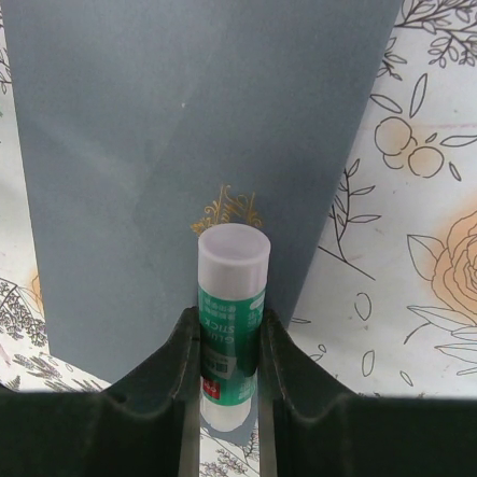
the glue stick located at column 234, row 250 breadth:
0.7 inches.
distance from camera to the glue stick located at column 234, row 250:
4.4 inches.
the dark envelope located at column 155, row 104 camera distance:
4.8 inches.
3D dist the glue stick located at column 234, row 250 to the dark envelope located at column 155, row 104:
1.9 inches.
